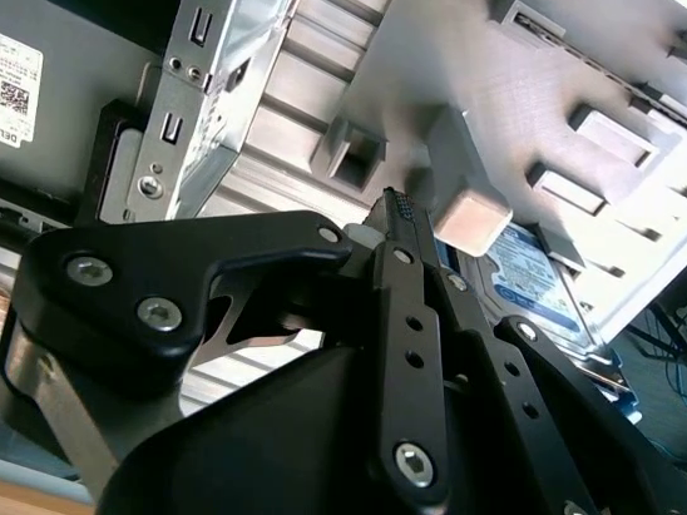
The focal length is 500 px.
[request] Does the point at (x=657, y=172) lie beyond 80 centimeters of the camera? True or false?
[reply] false
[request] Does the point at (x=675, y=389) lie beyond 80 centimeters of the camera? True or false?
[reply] true
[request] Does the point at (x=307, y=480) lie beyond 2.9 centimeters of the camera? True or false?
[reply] true
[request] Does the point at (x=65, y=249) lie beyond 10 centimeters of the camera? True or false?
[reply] false
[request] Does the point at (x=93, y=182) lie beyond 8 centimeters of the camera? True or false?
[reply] true
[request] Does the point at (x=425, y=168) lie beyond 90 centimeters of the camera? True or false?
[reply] false
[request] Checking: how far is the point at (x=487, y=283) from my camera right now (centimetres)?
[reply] 26.4 centimeters
